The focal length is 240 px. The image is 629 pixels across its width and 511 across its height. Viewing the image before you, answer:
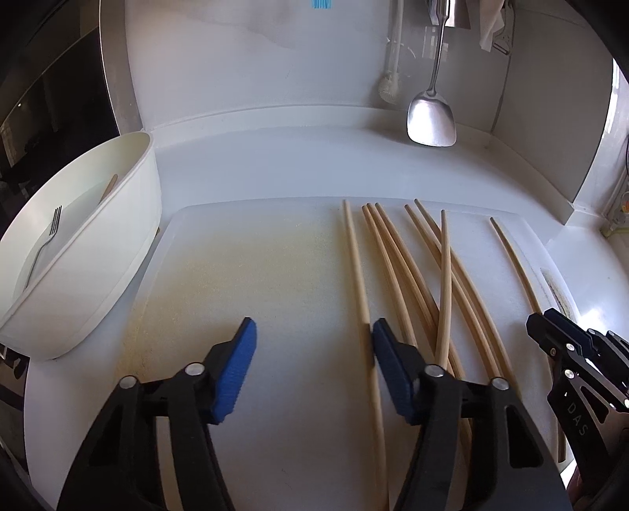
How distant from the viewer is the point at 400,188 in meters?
0.242

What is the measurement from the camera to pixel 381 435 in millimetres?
90

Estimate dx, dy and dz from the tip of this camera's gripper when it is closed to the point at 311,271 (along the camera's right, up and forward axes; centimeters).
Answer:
(-0.2, 2.9, 2.4)

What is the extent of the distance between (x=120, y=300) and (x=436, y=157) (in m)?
0.430

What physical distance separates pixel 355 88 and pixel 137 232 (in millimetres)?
397

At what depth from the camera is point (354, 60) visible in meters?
0.296

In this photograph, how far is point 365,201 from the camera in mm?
206

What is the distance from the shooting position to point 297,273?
0.504ft

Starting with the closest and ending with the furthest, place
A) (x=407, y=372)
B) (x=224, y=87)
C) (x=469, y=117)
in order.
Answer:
(x=407, y=372)
(x=224, y=87)
(x=469, y=117)

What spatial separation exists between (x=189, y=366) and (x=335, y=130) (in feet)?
1.298

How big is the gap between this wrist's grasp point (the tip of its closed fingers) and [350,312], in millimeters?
22

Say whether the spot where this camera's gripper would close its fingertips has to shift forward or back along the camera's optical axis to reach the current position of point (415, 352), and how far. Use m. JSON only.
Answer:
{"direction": "back", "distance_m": 0.048}

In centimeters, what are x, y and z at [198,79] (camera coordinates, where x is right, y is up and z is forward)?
(-19.8, 31.3, 28.8)

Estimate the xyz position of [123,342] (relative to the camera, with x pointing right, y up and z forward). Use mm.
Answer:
(-125, -52, 115)

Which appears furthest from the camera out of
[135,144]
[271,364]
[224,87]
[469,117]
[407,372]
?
[469,117]

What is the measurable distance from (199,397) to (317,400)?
0.062 m

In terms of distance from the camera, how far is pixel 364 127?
0.379 m

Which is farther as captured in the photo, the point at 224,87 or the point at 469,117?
the point at 469,117

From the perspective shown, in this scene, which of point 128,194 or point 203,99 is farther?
point 203,99

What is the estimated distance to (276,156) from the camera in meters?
0.284

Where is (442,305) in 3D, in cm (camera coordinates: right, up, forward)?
(7.6, -2.5, 12.8)

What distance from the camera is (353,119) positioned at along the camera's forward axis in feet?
1.221

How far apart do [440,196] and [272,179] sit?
0.613 ft

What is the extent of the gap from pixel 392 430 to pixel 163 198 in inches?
11.62

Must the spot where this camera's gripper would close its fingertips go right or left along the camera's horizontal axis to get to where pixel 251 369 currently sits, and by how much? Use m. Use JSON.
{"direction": "left", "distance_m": 0.032}

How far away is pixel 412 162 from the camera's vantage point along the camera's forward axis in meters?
0.293

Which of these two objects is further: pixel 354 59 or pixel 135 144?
pixel 354 59
